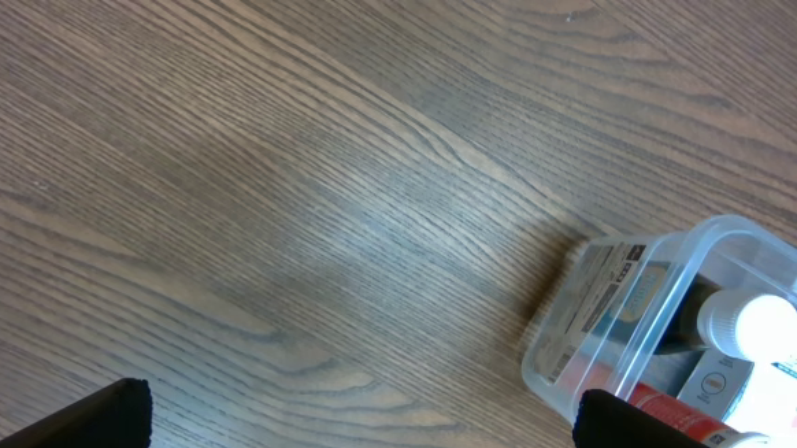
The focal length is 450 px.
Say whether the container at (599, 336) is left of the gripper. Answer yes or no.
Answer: No.
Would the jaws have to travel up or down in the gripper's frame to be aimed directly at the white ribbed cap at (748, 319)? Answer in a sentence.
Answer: To aim directly at the white ribbed cap at (748, 319), the end effector must shift, in its own frame, down.
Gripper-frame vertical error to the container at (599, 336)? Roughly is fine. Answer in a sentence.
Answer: The gripper's vertical error to the container at (599, 336), expressed in its own frame, is 7 cm down.
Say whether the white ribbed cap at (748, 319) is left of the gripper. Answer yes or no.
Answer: No.
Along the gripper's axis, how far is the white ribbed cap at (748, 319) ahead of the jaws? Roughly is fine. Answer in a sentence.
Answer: Moving straight along its axis, the tool tip reaches the level of the white ribbed cap at (748, 319) after 8 cm.
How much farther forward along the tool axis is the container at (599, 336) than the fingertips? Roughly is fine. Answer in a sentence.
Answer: For the fingertips to be even with the container at (599, 336), the arm must advance 11 cm.
